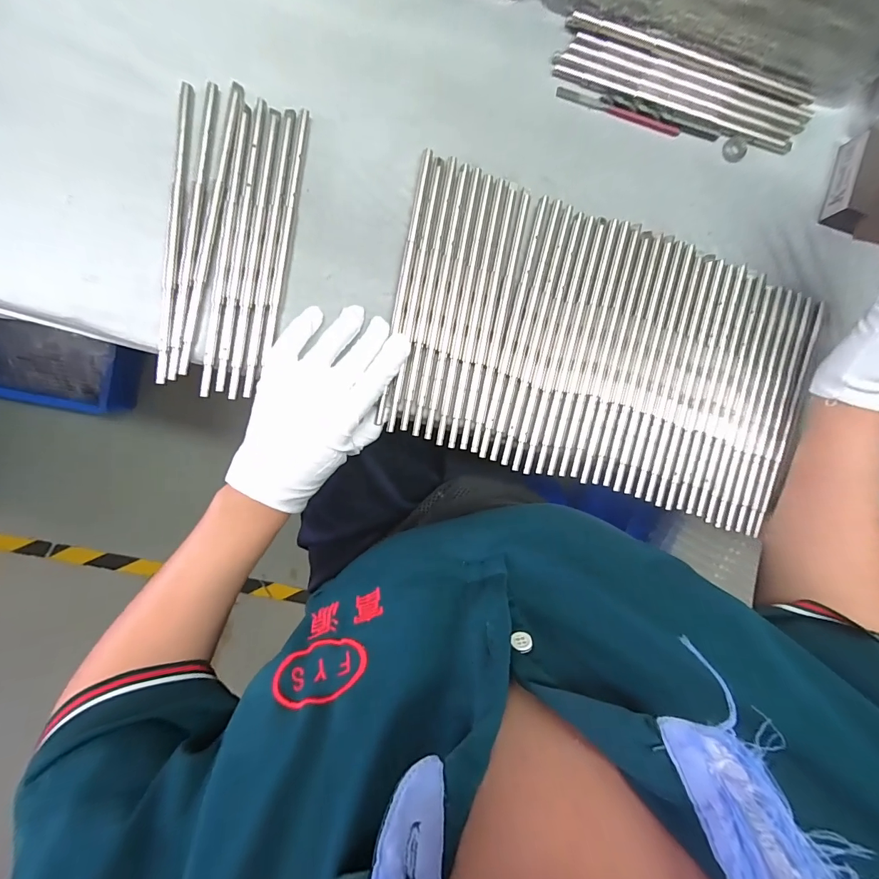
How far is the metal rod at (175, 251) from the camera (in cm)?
28.6
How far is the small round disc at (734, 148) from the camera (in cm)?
34.0
